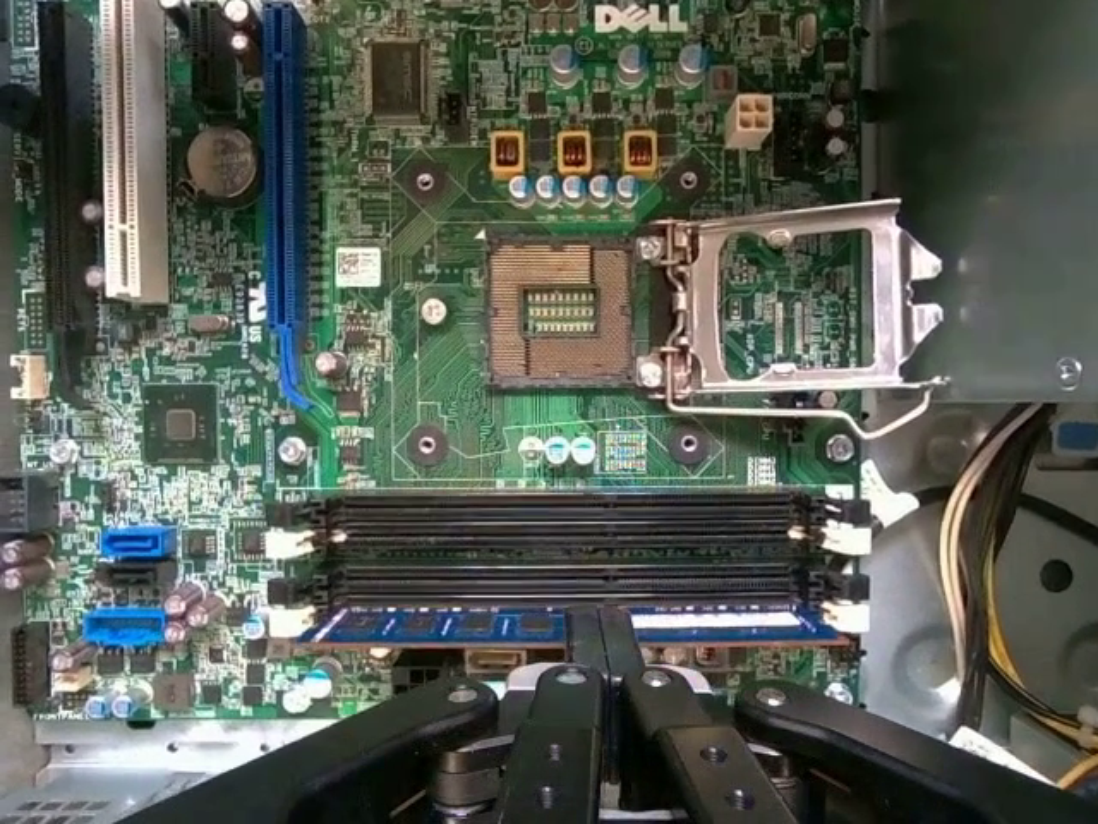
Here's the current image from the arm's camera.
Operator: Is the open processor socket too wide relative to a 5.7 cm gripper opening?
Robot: no
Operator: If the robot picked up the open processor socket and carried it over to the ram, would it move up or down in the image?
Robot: down
